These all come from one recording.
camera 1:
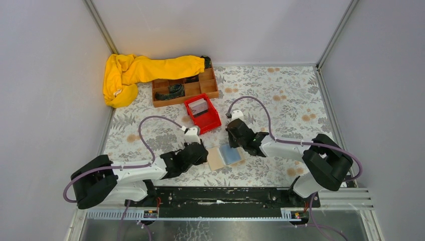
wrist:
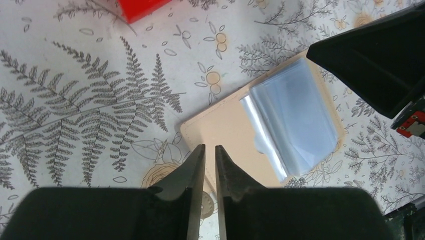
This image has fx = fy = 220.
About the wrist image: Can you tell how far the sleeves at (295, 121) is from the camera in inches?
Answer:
8.7 inches or so.
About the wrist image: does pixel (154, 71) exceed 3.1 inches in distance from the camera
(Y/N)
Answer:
Y
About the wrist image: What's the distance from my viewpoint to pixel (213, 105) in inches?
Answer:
Looks like 7.4 inches.
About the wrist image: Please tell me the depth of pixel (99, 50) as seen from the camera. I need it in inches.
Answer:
I'd estimate 6.1 inches.
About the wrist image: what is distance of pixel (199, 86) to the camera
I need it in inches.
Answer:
About 7.2 inches.
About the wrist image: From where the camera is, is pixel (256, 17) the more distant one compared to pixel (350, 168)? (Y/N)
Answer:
N
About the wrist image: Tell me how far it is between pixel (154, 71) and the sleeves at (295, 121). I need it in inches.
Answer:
About 5.8 inches, straight-line.
